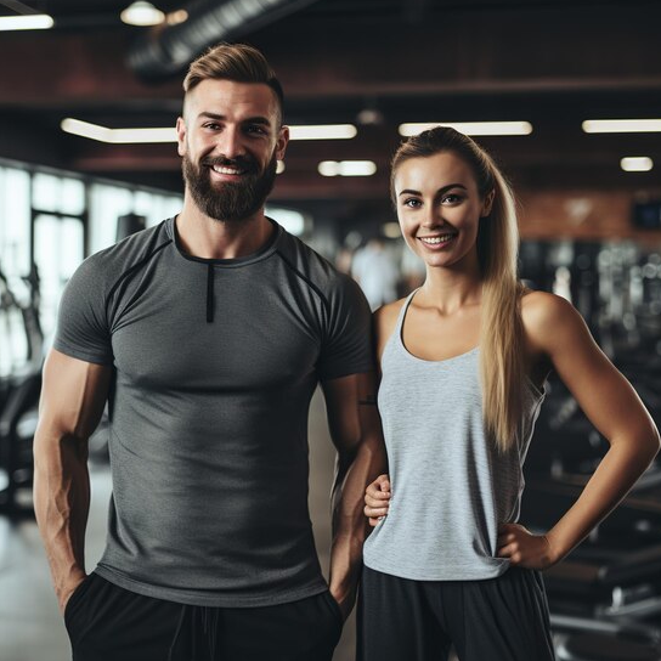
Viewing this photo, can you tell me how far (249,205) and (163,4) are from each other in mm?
5578

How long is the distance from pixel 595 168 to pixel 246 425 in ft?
42.1

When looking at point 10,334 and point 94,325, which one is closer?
point 94,325

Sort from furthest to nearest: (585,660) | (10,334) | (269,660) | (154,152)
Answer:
(154,152)
(10,334)
(585,660)
(269,660)

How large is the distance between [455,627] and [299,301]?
0.53 m

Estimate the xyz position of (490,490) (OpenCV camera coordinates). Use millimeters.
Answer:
(231, 231, 1375)

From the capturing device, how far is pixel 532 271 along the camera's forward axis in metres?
7.41

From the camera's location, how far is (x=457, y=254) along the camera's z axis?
4.68ft

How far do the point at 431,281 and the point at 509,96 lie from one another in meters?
7.77

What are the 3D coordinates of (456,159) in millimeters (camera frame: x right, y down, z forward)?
(185, -251, 1407)

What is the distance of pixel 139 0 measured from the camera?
456 centimetres

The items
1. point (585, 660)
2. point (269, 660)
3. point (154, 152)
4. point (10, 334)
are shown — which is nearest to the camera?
point (269, 660)

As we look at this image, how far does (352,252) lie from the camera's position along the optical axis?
17.5 metres

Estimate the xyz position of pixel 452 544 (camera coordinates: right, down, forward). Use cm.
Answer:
(18, 31, 137)

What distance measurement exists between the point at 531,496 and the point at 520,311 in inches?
87.1

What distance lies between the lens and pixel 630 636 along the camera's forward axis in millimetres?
3152

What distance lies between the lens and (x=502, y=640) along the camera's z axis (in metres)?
1.35

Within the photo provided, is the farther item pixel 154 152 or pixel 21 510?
pixel 154 152

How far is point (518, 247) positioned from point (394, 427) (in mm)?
363

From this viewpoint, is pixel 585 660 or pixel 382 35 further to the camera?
pixel 382 35

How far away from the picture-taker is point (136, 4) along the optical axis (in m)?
4.41

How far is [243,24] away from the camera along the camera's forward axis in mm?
4451

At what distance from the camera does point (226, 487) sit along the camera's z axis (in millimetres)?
1360
